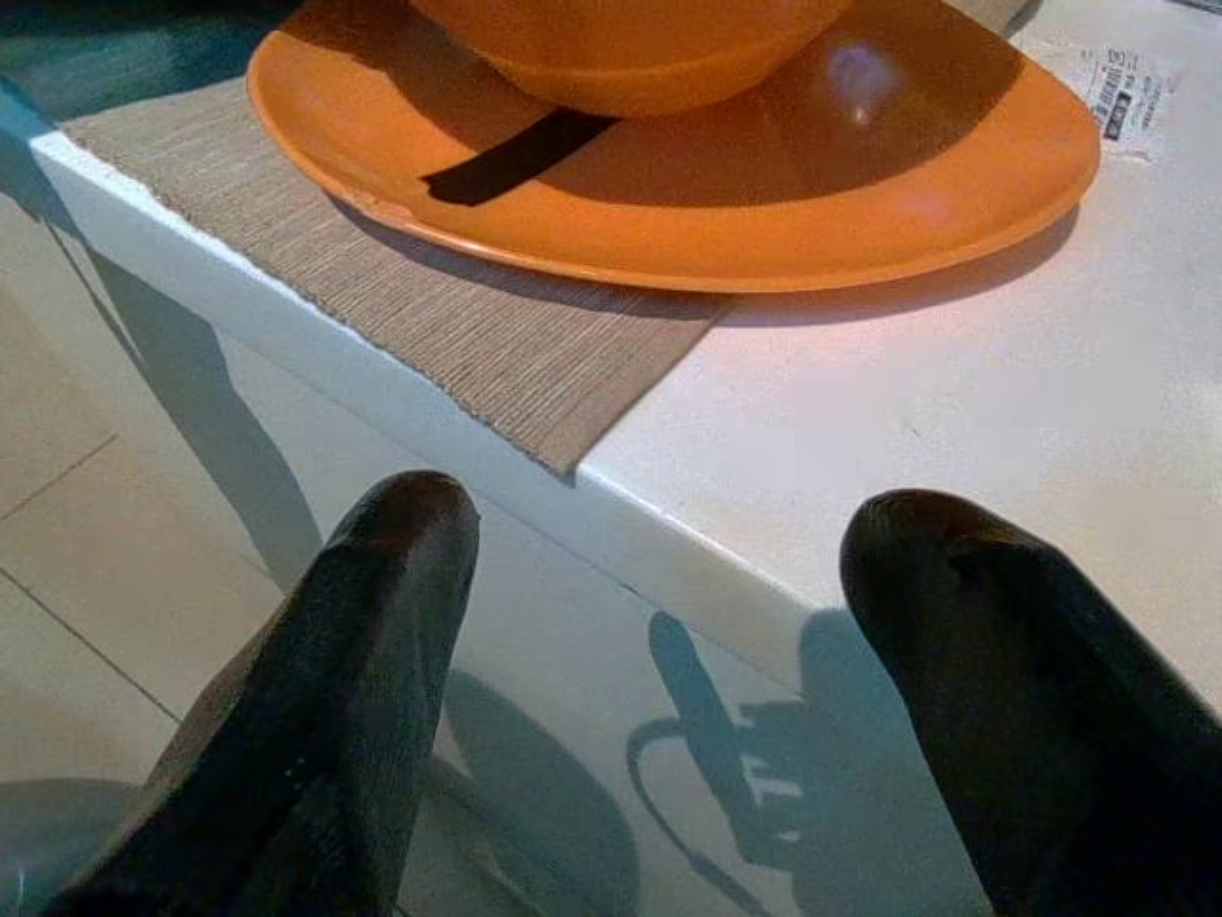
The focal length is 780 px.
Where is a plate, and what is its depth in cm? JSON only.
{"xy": [909, 148], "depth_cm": 21.7}
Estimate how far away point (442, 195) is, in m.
0.192
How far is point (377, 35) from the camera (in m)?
0.232
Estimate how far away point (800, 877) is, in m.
0.286
